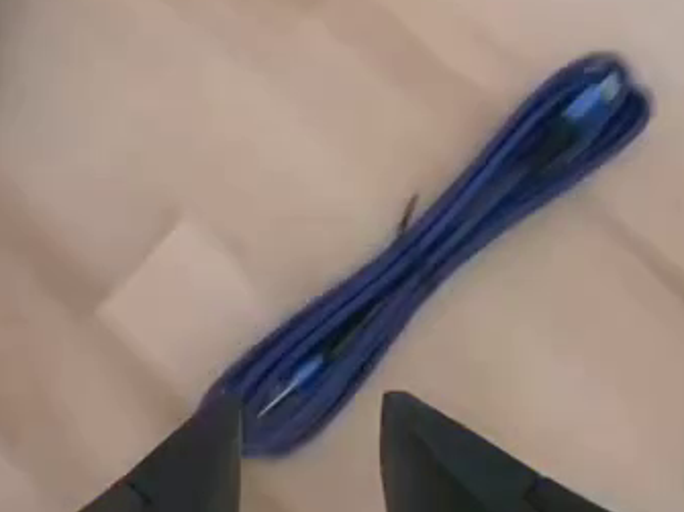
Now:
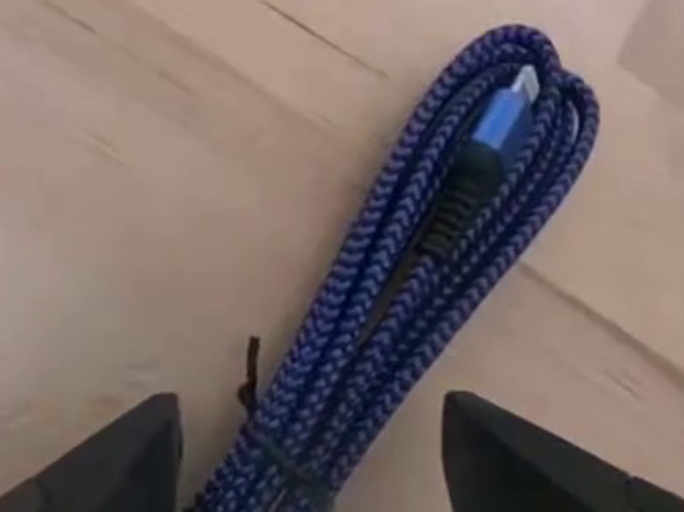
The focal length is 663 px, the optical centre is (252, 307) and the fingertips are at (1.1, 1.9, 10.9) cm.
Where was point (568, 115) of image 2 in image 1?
[629, 105]
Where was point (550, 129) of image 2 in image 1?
[614, 111]
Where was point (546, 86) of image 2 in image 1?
[622, 91]
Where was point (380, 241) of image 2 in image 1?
[490, 162]
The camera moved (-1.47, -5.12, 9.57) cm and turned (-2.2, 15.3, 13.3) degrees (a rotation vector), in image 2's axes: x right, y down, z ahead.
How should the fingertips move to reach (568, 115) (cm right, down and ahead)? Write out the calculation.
Same point in image 1: (629, 105)
Lens distortion: small
Corrected for the turn = (629, 105) rotated by (2.2, -15.3, -13.3) degrees = (374, 42)
Disparity in x = 374 - 568 = -194 px
Pixels from centre = 374 - 252 = 122 px
Depth = (focal length * move right - pixels from centre * move ahead) / disparity = (663 * (-1.47) - 122 * 9.57) / (-194) = (-974.61 - 1167.54) / (-194) = -2142.15 / (-194) = 11.0 cm
Right of the camera = (x - centre x) * depth / focal length = (568 - 252) * 11.0 / 663 = 5.2 cm
Down from the camera = (y - centre y) * depth / focal length = (115 - 307) * 11.0 / 663 = -3.2 cm
Offset = (right, down, depth) - fingertips = (5.2, -3.2, 11.0) - (1.1, 1.9, 10.9) = (4.1, -5.1, 0.1) cm
Between the fingers? no
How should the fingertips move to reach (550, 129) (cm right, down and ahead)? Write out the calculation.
Same point in image 1: (614, 111)
Lens distortion: small
Corrected for the turn = (614, 111) rotated by (2.2, -15.3, -13.3) degrees = (362, 49)
Disparity in x = 362 - 550 = -188 px
Pixels from centre = 362 - 252 = 110 px
Depth = (focal length * move right - pixels from centre * move ahead) / disparity = (663 * (-1.47) - 110 * 9.57) / (-188) = (-974.61 - 1052.7) / (-188) = -2027.31 / (-188) = 10.8 cm
Right of the camera = (x - centre x) * depth / focal length = (550 - 252) * 10.8 / 663 = 4.9 cm
Down from the camera = (y - centre y) * depth / focal length = (129 - 307) * 10.8 / 663 = -2.9 cm
Offset = (right, down, depth) - fingertips = (4.9, -2.9, 10.8) - (1.1, 1.9, 10.9) = (3.8, -4.8, -0.1) cm
Between the fingers? no
